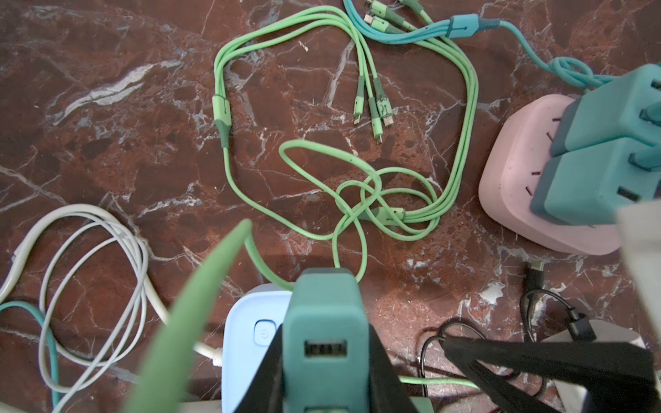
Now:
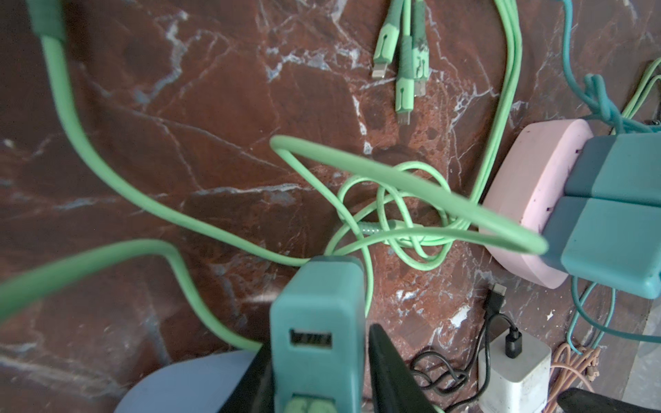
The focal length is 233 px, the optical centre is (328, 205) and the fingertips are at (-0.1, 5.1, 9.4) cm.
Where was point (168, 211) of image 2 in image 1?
[261, 207]
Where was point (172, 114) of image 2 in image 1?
[262, 167]
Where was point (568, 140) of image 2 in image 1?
[536, 114]
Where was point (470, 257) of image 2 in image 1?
[486, 234]
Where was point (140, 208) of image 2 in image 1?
[252, 207]
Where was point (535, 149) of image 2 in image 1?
[510, 130]
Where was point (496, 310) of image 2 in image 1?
[537, 286]
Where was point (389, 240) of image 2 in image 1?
[370, 217]
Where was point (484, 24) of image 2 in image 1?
[436, 67]
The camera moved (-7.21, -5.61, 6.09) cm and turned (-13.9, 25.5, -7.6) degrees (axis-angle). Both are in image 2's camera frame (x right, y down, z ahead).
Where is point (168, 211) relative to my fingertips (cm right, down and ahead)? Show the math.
Match in image 1: (261, 207)
Lens distortion: small
With the camera's turn undone = (261, 207) rotated by (13.9, -25.5, 7.6) degrees = (120, 120)
Parallax in y = 120 − 211 = -91 px
Pixels from centre = 120 − 205 = -85 px
Depth = (focal length × move down − pixels from centre × move ahead) / parallax = (233 × (-5.61) − (-85) × 6.09) / (-91) = (-1307.13 − (-517.65)) / (-91) = -789.48 / (-91) = 8.7 cm
Right of the camera = (x − centre x) × depth / focal length = (168 − 328) × 8.7 / 233 = -6.0 cm
Down from the camera = (y − centre y) × depth / focal length = (211 − 205) × 8.7 / 233 = 0.2 cm
Offset = (right, down, depth) − fingertips = (-6.0, 0.2, 8.7) − (-0.1, 5.1, 9.4) = (-5.9, -4.9, -0.7) cm
Is that point where the fingertips would close? no
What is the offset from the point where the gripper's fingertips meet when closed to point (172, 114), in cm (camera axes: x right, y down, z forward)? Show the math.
Match in image 1: (262, 167)
Lens distortion: small
With the camera's turn undone = (262, 167) rotated by (13.9, -25.5, 7.6) degrees = (122, 62)
Parallax in y = 62 − 114 = -52 px
Pixels from centre = 62 − 205 = -143 px
Depth = (focal length × move down − pixels from centre × move ahead) / parallax = (233 × (-5.61) − (-143) × 6.09) / (-52) = (-1307.13 − (-870.87)) / (-52) = -436.26 / (-52) = 8.4 cm
Right of the camera ≈ -5.7 cm
Down from the camera ≈ -3.1 cm
Offset = (right, down, depth) − fingertips = (-5.7, -3.1, 8.4) − (-0.1, 5.1, 9.4) = (-5.6, -8.2, -1.0) cm
Is that point where the fingertips would close? no
